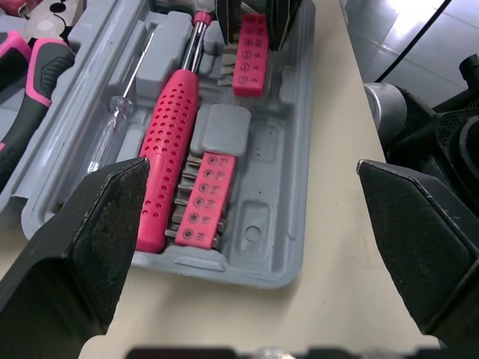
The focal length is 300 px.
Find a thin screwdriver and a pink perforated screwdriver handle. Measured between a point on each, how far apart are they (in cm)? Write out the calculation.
Thin screwdriver: pixel (120, 106), depth ≈ 15.5 cm
Pink perforated screwdriver handle: pixel (167, 137), depth ≈ 14.2 cm
Gap in the image plane ≈ 3.4 cm
Depth gap = 15.5 - 14.2 = 1.3 cm
Distance = √(gap in the image plane² + depth gap²) = √(3.4² + 1.3²) = 3.6 cm
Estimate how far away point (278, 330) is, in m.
0.120
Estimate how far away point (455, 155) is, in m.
0.234
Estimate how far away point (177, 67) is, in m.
0.173
